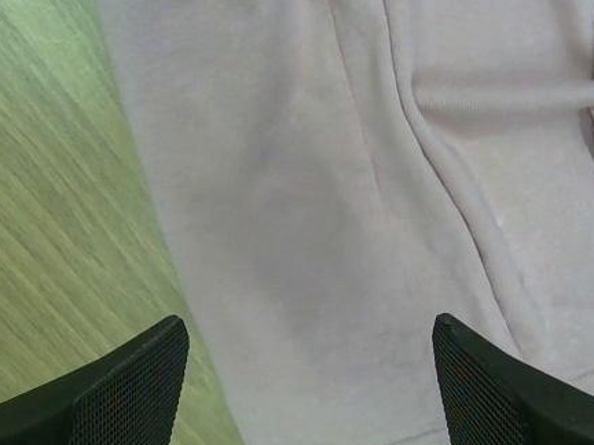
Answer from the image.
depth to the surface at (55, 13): 19 centimetres
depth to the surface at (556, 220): 21 centimetres
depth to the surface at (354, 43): 19 centimetres
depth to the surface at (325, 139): 20 centimetres
